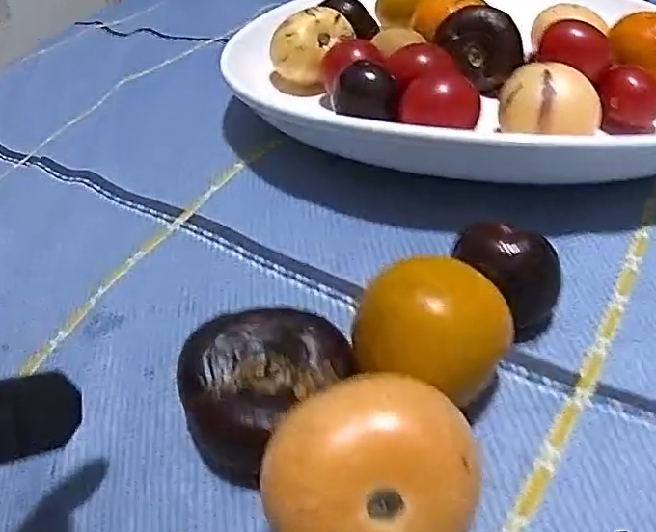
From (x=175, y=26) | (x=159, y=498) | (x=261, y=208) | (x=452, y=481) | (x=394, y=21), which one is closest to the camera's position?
(x=452, y=481)

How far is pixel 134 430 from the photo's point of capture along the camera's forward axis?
155 millimetres

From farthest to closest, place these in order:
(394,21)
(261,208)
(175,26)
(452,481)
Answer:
(175,26) → (394,21) → (261,208) → (452,481)

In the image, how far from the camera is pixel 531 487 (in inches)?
4.94

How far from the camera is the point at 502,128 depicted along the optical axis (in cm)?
21.6

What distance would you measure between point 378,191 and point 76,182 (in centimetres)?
15.2

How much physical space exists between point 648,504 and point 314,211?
0.149 m

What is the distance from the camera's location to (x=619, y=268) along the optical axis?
17.8 cm

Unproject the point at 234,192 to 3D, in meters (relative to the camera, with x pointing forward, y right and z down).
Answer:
(0.236, -0.037, -0.030)

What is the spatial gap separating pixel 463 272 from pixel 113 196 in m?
0.180

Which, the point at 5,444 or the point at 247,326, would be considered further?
the point at 247,326

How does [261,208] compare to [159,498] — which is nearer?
[159,498]

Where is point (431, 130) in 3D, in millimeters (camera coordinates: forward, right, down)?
(178, 31, -42)

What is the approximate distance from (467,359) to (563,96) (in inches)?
4.85

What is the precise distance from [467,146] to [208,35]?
0.313 meters

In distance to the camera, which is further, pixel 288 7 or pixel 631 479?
pixel 288 7

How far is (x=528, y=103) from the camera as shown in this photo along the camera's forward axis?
0.660ft

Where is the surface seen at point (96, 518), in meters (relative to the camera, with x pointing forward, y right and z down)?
(0.136, -0.062, 0.062)

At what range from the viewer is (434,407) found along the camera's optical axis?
10.7cm

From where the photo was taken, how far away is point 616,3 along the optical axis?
12.54 inches

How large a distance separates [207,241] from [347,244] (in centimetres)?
5.2

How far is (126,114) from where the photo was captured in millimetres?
325

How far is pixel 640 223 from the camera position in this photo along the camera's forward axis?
194 mm
